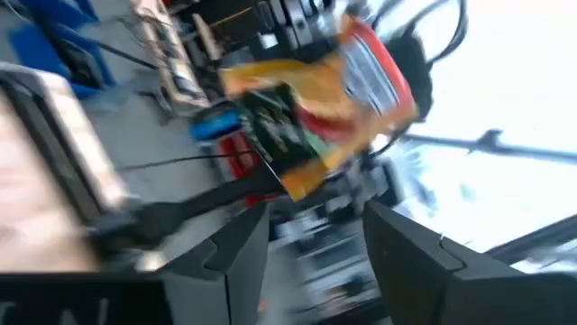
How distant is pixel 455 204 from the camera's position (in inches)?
124.81

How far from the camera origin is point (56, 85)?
663 mm

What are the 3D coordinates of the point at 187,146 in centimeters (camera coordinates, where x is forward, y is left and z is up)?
(406.7, 144.6, 26.1)

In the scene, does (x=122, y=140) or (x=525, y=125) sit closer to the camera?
(x=122, y=140)

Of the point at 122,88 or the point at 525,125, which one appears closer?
the point at 122,88

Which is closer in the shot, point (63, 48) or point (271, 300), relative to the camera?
point (63, 48)

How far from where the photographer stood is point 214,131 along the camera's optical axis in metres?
4.04

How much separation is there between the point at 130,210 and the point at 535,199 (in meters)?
3.63

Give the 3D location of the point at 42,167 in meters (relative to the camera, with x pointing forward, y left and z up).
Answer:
(0.545, 0.468, -0.004)

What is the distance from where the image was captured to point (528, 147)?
2.91m

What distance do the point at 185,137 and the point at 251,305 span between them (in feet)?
14.38

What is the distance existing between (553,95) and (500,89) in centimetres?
44.6

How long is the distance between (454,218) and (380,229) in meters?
3.60

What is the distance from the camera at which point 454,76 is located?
310.1 centimetres

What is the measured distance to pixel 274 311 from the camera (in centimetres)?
355.9

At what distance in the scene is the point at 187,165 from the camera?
3710 mm

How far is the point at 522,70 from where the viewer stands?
2885 mm
